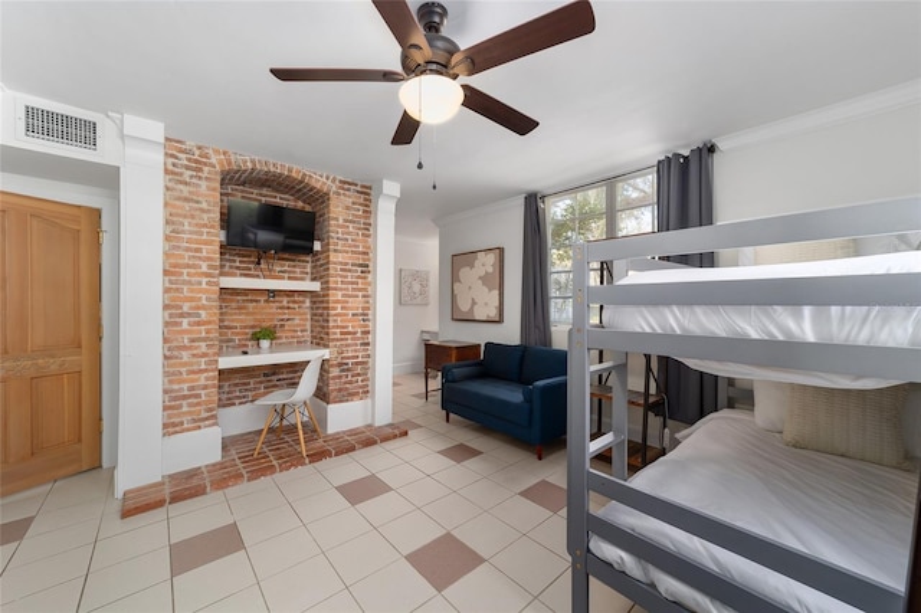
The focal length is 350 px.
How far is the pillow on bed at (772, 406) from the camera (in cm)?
215.4
